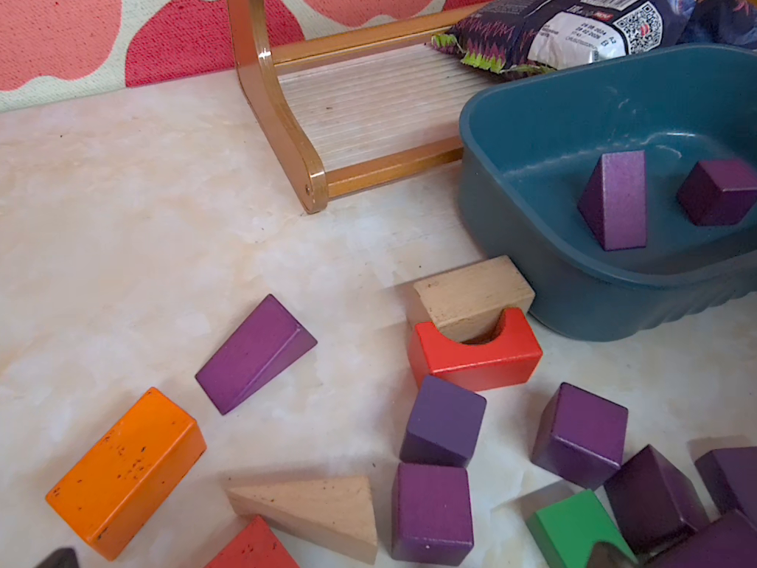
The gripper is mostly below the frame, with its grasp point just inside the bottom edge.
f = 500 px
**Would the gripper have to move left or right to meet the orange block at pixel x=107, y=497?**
left

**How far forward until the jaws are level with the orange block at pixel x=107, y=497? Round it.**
8 cm

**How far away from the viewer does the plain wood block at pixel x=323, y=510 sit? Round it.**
20 cm

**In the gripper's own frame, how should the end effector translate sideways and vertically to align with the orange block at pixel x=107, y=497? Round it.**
left 9 cm, down 7 cm

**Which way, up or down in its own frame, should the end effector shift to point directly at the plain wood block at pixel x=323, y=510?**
down

